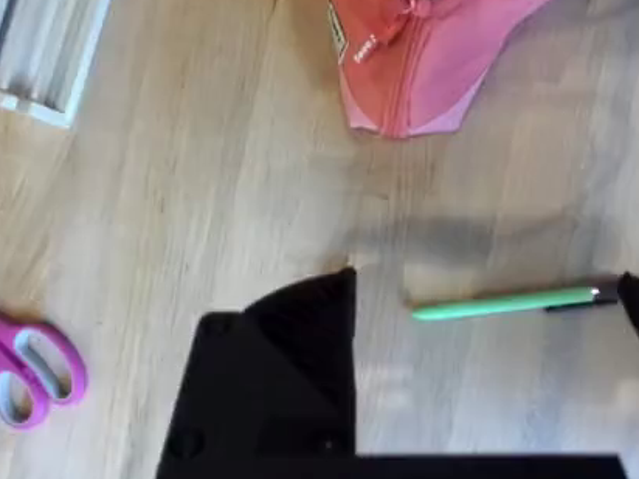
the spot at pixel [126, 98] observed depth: 44.4 cm
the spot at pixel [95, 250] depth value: 44.2 cm
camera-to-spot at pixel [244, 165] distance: 41.6 cm
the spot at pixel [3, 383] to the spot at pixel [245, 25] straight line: 32.5 cm
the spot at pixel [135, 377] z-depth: 42.7 cm
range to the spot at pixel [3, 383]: 44.4 cm
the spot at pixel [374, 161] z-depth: 39.2 cm
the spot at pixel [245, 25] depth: 42.3 cm
